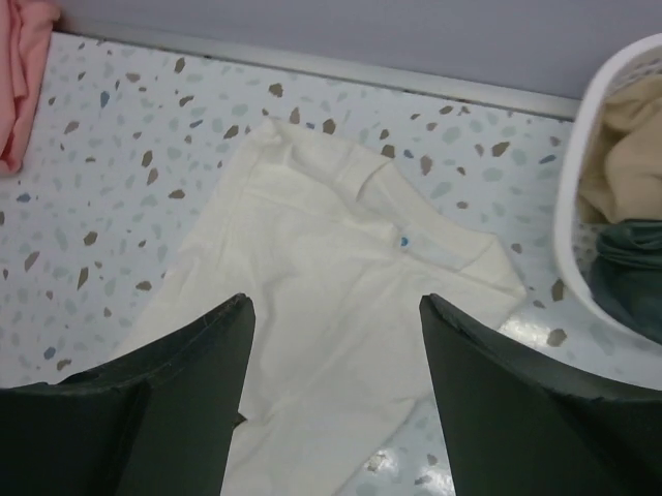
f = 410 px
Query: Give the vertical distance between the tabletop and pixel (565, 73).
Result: 25 millimeters.
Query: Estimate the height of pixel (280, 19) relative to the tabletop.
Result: 43 millimeters.
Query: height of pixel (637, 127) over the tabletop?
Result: 56 millimeters.
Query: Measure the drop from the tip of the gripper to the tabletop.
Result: 256 millimeters.
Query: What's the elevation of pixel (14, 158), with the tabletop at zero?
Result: 15 millimeters.
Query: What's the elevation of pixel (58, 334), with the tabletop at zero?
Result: 0 millimeters.
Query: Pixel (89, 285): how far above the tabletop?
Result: 0 millimeters.
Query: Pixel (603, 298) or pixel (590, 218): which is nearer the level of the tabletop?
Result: Pixel (590, 218).
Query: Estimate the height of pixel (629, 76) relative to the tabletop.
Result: 71 millimeters.
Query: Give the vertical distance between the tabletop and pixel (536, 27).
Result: 77 millimeters.
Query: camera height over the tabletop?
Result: 404 millimeters.
